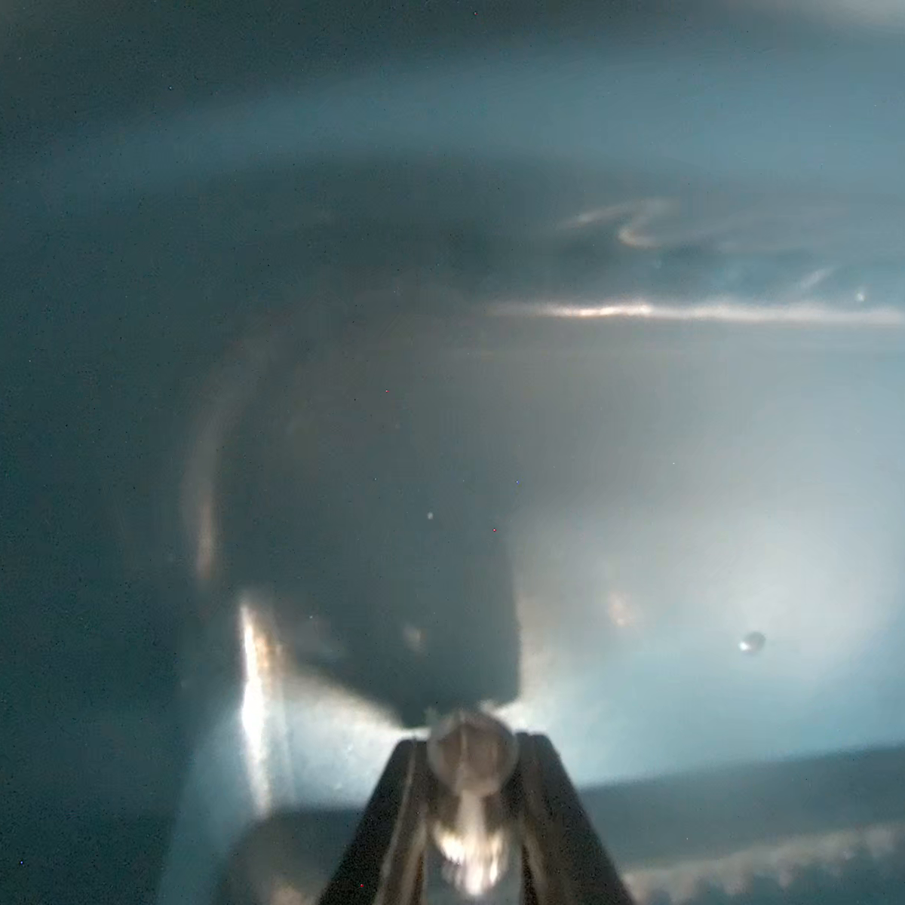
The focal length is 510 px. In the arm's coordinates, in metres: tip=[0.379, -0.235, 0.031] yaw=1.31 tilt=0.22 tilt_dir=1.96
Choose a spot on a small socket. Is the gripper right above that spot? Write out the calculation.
Small socket: pixel (469, 783)
Going straight down, the gripper lands at: (479, 745)
Error right in the image ≈ -0.003 m
Error up in the image ≈ 0.005 m (as if seen from straight overhead; perspective puts the point's pixel below the landing spot)
Image right, in the arm's axes = (cos(yaw), sin(yaw)) = (cos(1.31), sin(1.31)) = (0.258, 0.966)
Image up, in the arm's axes = (-sin(yaw), cos(yaw)) = (-0.966, 0.258)
Move = error right · image right + error up · image up = -0.003 · (0.258, 0.966) + 0.005 · (-0.966, 0.258) = (-0.006, -0.002) m
Goal = tip + move = (0.379, -0.235) + (-0.006, -0.002) = (0.373, -0.237) m
Length of the move = √((-0.006)² + (-0.002)²) = 0.006 m
Lined up (within 0.02 m)? 0.006 < 0.02, so yes
